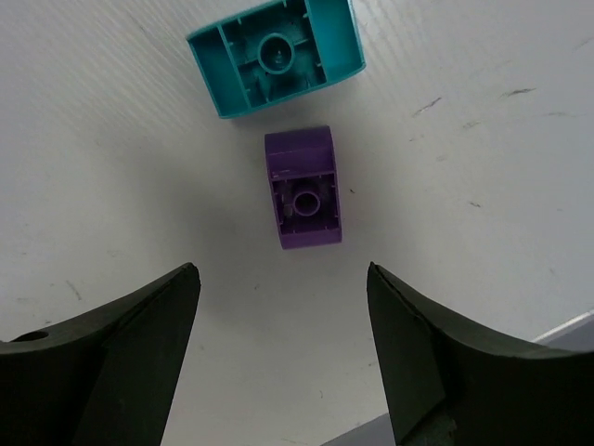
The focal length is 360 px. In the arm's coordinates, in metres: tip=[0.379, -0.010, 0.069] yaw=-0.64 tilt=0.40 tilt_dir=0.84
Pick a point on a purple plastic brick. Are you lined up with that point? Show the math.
Purple plastic brick: at (300, 155)
Spot straight below the gripper: (281, 228)
Gap right in the image: about 0.009 m
Gap up in the image: about 0.037 m
Image right, in the arm's axes = (cos(yaw), sin(yaw)) = (cos(-0.64), sin(-0.64)) = (0.802, -0.597)
Image up, in the arm's axes = (-sin(yaw), cos(yaw)) = (0.597, 0.802)
Move = gap right * image right + gap up * image up = 0.009 * (0.802, -0.597) + 0.037 * (0.597, 0.802) = (0.029, 0.024) m
Goal = tip + move = (0.379, -0.010) + (0.029, 0.024) = (0.408, 0.014) m
Length of the move = sqrt(0.029^2 + 0.024^2) = 0.038 m
Lined up (within 0.02 m)? 0.038 >= 0.02, so no
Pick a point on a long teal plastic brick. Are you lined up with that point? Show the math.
Long teal plastic brick: at (273, 53)
Spot straight below the gripper: (281, 228)
Gap right in the image: about -0.003 m
Gap up in the image: about 0.079 m
Image right, in the arm's axes = (cos(yaw), sin(yaw)) = (cos(-0.64), sin(-0.64)) = (0.802, -0.597)
Image up, in the arm's axes = (-sin(yaw), cos(yaw)) = (0.597, 0.802)
Move = gap right * image right + gap up * image up = -0.003 * (0.802, -0.597) + 0.079 * (0.597, 0.802) = (0.045, 0.065) m
Goal = tip + move = (0.379, -0.010) + (0.045, 0.065) = (0.424, 0.055) m
Length of the move = sqrt(0.045^2 + 0.065^2) = 0.079 m
Lined up (within 0.02 m)? 0.079 >= 0.02, so no
